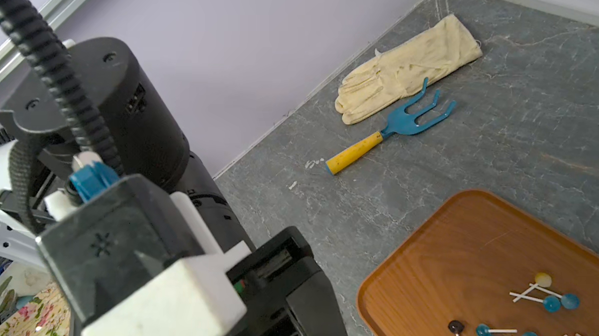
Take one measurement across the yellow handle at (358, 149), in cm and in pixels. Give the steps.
Actual span: about 9.9 cm
Endpoints: (329, 169), (381, 134)
Span in the image = sqrt((381 - 329)^2 + (169 - 134)^2) = 63 px
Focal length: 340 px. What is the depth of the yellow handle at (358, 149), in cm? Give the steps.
Distance = focal length * actual span / span in the image = 340 * 9.9 / 63 = 53.4 cm
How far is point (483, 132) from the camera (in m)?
0.485
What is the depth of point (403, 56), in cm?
62.6
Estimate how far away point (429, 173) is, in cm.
49.6
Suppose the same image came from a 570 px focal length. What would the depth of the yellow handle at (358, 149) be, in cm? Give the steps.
Distance = focal length * actual span / span in the image = 570 * 9.9 / 63 = 89.6 cm
